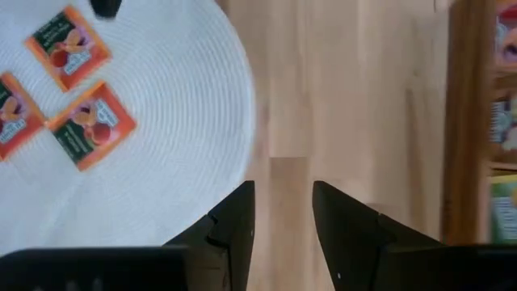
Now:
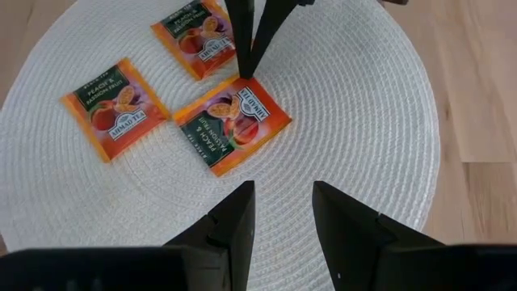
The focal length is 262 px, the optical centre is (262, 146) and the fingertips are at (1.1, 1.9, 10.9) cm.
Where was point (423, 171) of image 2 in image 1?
[236, 165]
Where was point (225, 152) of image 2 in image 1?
[86, 152]
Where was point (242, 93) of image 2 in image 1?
[98, 103]
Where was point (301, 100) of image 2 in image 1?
[148, 106]
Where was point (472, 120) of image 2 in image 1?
[284, 121]
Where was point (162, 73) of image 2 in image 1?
[39, 84]
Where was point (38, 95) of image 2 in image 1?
out of view
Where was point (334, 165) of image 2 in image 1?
[170, 160]
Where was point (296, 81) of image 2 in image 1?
[144, 89]
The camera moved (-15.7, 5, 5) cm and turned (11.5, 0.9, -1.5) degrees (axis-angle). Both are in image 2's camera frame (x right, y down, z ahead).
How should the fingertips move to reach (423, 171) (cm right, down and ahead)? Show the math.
Match in image 1: (236, 165)
Lens distortion: small
Without the rotation = (236, 165) rotated by (-11.5, -0.9, 1.5) degrees = (230, 219)
Shift in x = 230 − 423 = -193 px
Pixels from centre = 230 − 262 = -32 px
Depth = (focal length × move right − pixels from centre × move ahead) / shift = (262 × (-15.7) − (-32) × 5) / (-193) = (-4113.4 − (-160)) / (-193) = -3953.4 / (-193) = 20.5 cm
Right of the camera = (x − centre x) × depth / focal length = (423 − 262) × 20.5 / 262 = 12.6 cm
Down from the camera = (y − centre y) × depth / focal length = (171 − 146) × 20.5 / 262 = 2.0 cm
From the fingertips = (right, down, depth) − fingertips = (12.6, 2.0, 20.5) − (1.1, 1.9, 10.9) = (11.5, 0.1, 9.6) cm
Between the fingers? no
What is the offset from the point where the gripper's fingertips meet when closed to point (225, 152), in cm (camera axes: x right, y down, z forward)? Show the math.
Match in image 1: (86, 152)
Lens distortion: small
Without the rotation = (86, 152) rotated by (-11.5, -0.9, 1.5) degrees = (75, 201)
Shift in x = 75 − 225 = -150 px
Pixels from centre = 75 − 262 = -187 px
Depth = (focal length × move right − pixels from centre × move ahead) / shift = (262 × (-15.7) − (-187) × 5) / (-150) = (-4113.4 − (-935)) / (-150) = -3178.4 / (-150) = 21.2 cm
Right of the camera = (x − centre x) × depth / focal length = (225 − 262) × 21.2 / 262 = -3.0 cm
Down from the camera = (y − centre y) × depth / focal length = (152 − 146) × 21.2 / 262 = 0.5 cm
From the fingertips = (right, down, depth) − fingertips = (-3.0, 0.5, 21.2) − (1.1, 1.9, 10.9) = (-4.1, -1.4, 10.3) cm
Between the fingers? no
